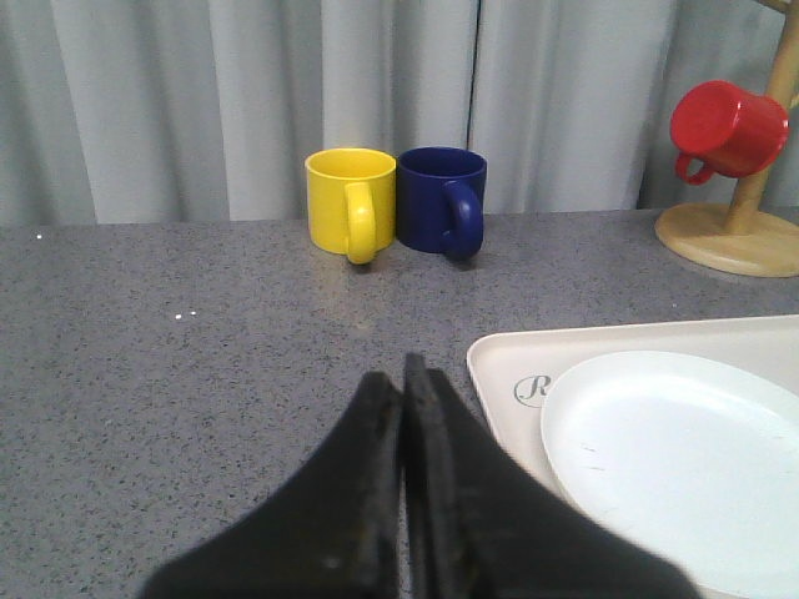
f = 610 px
Prompt: Which direction should a lid resting on the yellow mug at (351, 180) be shifted in the image to cover the red mug at (728, 127) instead, left or right?
Response: Right.

Prompt: Viewing this image upside down (turned, not mirrored), which side of the red mug at (728, 127) is the blue mug at (440, 180) on, right or left?
Response: Right.

Prompt: Looking at a transparency of this image from its reverse side, is the wooden mug stand at (733, 237) to the right or left?
Response: Left.

Prompt: Would the part of the wooden mug stand at (733, 237) be in the half of this photo touching the neighbouring image if the neighbour went on the right?
Response: Yes.

